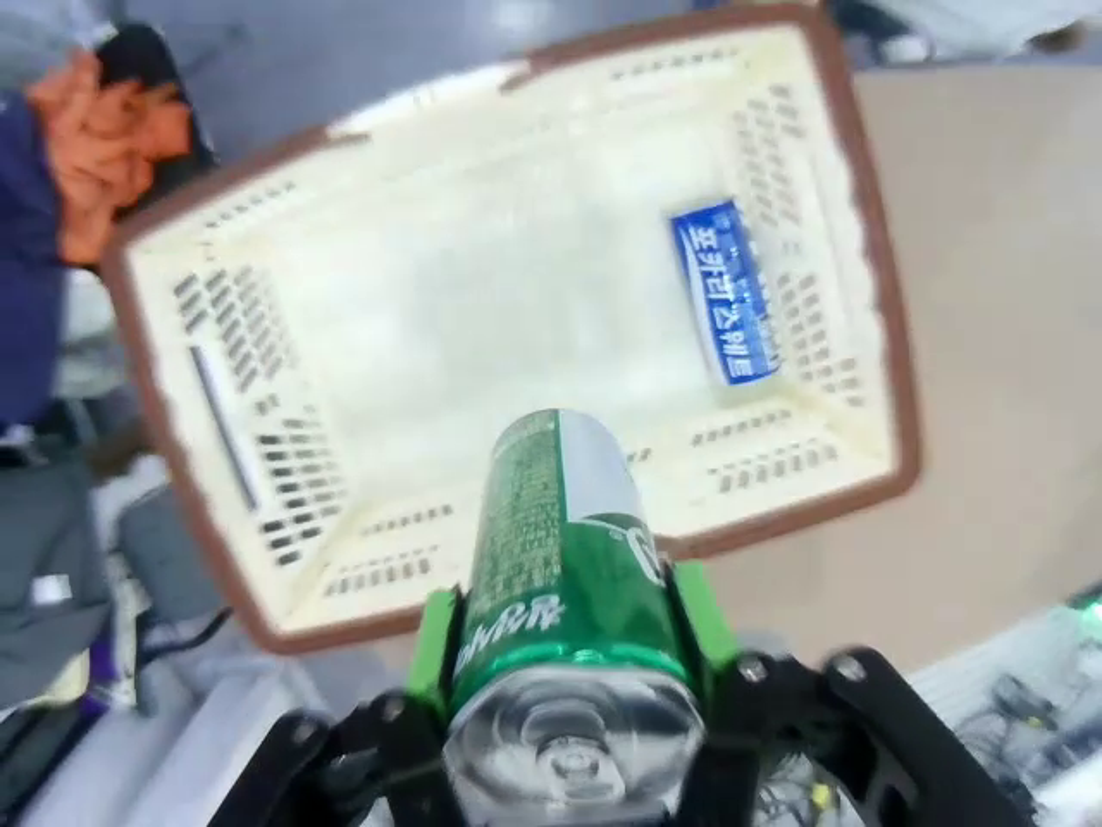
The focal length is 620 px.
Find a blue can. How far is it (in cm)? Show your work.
Position in the image: (730, 297)
Edges: (702, 207), (752, 383)
Span in the image = sqrt((752 - 702)^2 + (383 - 207)^2) = 183 px
True span: about 12.9 cm
Distance from the camera = focal length * true span / span in the image = 620 * 12.9 / 183 = 43.7 cm
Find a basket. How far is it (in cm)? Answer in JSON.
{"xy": [222, 390], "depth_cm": 34.9}
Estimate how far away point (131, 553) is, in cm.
113.4
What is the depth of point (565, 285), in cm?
46.4
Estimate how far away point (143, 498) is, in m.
1.12
